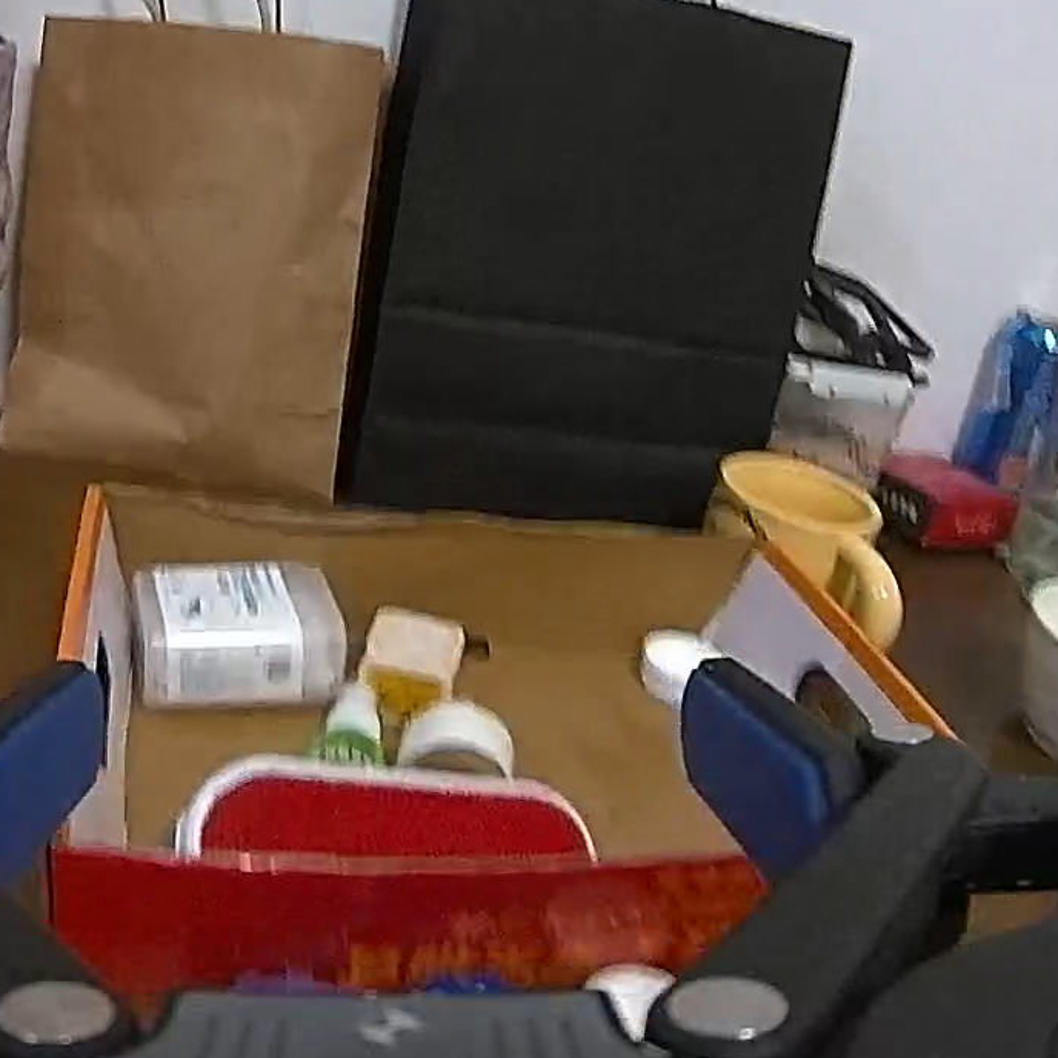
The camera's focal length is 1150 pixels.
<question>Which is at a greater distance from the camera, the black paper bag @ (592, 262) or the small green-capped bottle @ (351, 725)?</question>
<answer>black paper bag</answer>
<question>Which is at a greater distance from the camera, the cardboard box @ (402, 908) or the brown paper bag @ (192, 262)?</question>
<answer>brown paper bag</answer>
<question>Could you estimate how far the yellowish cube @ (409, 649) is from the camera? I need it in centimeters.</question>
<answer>48.2</answer>
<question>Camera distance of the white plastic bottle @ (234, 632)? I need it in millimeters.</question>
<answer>454</answer>
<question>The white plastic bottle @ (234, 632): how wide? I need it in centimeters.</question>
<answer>8.6</answer>
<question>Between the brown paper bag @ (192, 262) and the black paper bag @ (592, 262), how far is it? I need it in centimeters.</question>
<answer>23.2</answer>
